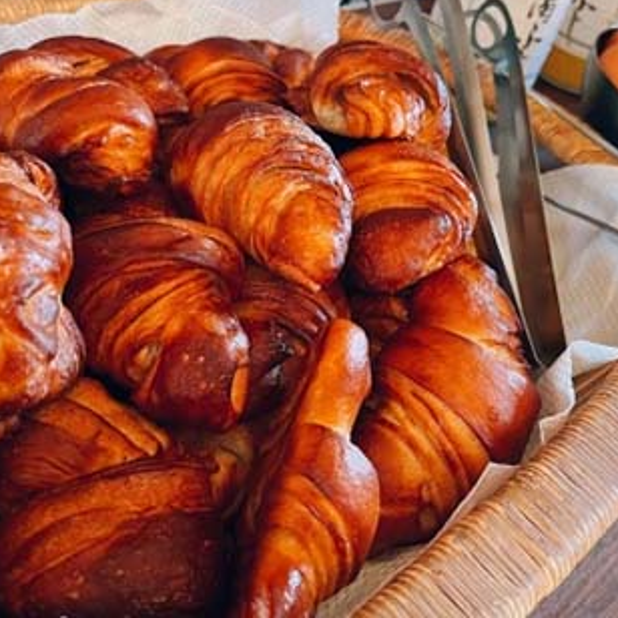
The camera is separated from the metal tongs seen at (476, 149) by 23.1 inches.
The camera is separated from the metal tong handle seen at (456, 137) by 22.6 inches.
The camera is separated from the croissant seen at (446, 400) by 18.3 inches.
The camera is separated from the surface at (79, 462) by 16.7 inches.
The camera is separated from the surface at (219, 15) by 26.4 inches.
